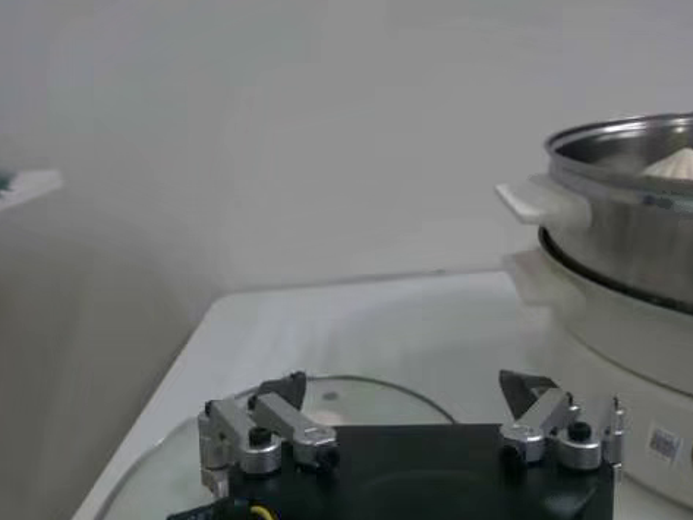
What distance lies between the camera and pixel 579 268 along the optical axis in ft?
1.009

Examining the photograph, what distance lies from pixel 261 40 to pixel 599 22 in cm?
39.9

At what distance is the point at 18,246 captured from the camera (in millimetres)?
685

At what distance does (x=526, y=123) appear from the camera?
59.8cm

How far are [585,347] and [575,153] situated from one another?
0.530 feet

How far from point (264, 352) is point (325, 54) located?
1.164 feet

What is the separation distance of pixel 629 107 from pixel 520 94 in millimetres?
142

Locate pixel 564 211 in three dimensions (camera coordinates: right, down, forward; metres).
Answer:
(0.137, -0.030, 0.292)

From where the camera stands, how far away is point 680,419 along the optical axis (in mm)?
269

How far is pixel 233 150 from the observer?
0.628 m

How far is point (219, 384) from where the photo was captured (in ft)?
1.616

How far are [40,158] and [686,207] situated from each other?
0.702m

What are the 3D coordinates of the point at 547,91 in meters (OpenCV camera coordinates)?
(0.249, -0.209, 0.582)

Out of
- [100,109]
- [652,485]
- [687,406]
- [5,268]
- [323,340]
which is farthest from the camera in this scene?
[5,268]

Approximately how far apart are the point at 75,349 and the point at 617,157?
759 millimetres

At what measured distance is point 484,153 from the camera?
0.616 m

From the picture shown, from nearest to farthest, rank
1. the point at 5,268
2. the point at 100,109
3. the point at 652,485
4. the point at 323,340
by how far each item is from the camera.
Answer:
the point at 652,485
the point at 323,340
the point at 100,109
the point at 5,268

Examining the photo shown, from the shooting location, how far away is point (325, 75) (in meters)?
0.588

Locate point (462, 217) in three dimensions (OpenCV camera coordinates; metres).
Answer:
(0.159, -0.058, 0.650)

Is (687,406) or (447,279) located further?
(447,279)

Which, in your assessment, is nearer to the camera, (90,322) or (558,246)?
(558,246)

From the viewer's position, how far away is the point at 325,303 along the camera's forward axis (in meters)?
0.636

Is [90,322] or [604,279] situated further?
[90,322]
